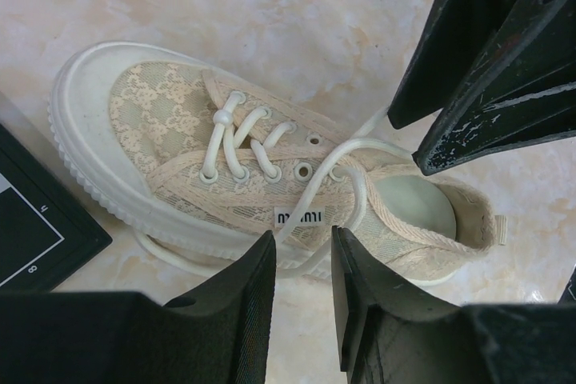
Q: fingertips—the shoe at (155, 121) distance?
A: 3.9 inches
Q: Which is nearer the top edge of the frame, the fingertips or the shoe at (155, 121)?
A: the shoe at (155, 121)
